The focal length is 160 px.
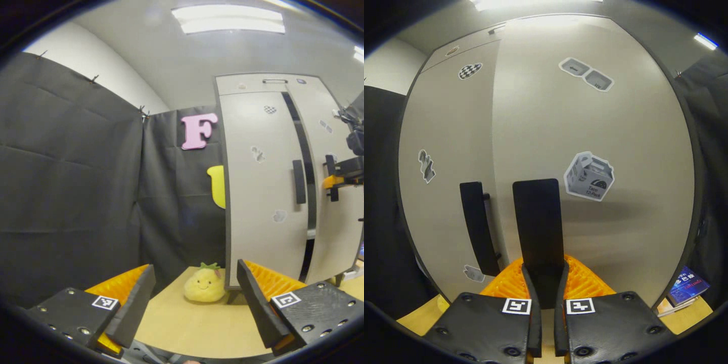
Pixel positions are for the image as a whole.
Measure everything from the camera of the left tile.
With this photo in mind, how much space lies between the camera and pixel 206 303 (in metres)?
0.522

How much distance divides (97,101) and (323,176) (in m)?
1.281

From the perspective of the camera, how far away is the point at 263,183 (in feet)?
1.541

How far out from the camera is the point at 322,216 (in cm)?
34.8

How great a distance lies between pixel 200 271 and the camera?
58.9 centimetres

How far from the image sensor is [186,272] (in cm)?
89.9

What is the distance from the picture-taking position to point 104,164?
926 mm

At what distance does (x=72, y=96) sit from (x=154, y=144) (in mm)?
771

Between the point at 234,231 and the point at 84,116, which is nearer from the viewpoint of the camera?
the point at 234,231

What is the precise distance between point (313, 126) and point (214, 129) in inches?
33.61

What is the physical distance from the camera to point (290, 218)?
1.366 ft

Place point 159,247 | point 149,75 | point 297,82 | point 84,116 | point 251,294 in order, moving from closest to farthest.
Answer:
point 251,294
point 297,82
point 84,116
point 159,247
point 149,75

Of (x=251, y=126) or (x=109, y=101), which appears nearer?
(x=251, y=126)

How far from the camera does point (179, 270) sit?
1088 millimetres

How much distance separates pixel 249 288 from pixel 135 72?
2.966 meters

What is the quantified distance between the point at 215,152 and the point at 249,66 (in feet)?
6.947

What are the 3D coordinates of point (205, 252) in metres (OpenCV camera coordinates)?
(0.160, 0.576, 1.063)

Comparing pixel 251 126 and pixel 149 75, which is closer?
pixel 251 126

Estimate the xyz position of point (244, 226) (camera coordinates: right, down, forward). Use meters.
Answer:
(0.198, 0.162, 0.476)

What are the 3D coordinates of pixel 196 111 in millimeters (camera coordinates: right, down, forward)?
(117, -701, 1289)

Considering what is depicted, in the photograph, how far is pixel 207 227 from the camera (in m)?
1.078

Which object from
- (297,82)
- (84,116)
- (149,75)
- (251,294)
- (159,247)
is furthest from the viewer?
(149,75)

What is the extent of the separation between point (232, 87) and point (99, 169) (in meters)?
0.860
